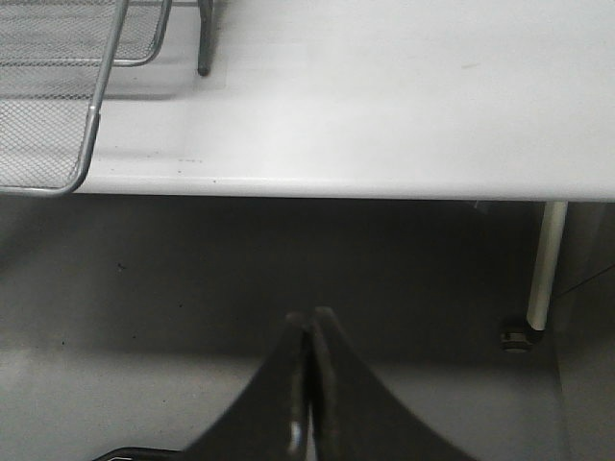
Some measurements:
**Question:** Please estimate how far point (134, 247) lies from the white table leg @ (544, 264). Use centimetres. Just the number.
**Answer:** 93.0

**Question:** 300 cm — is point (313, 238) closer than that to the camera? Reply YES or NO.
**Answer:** YES

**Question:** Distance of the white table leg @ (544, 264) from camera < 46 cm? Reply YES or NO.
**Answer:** NO

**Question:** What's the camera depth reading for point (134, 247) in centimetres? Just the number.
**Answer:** 120.2

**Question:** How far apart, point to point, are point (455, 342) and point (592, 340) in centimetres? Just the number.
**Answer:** 30.4

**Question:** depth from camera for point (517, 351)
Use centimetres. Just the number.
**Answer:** 103.3

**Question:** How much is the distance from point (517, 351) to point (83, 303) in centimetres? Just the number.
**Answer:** 101.0

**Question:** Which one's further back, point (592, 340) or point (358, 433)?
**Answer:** point (592, 340)

